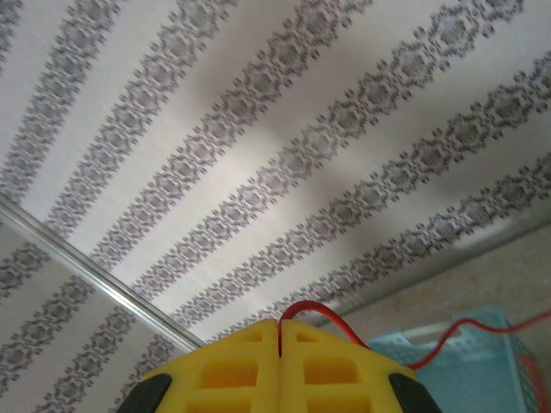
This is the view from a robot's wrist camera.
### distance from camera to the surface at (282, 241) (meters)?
About 0.709 meters.

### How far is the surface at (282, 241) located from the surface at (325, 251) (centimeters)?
Around 9.0 centimeters, point to point.

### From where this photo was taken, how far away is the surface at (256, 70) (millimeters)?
528 millimeters.

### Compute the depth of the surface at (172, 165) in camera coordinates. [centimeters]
The camera is 66.7 centimeters from the surface at (172, 165).

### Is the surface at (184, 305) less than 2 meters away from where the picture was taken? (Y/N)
Y

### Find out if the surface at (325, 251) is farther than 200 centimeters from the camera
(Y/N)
N

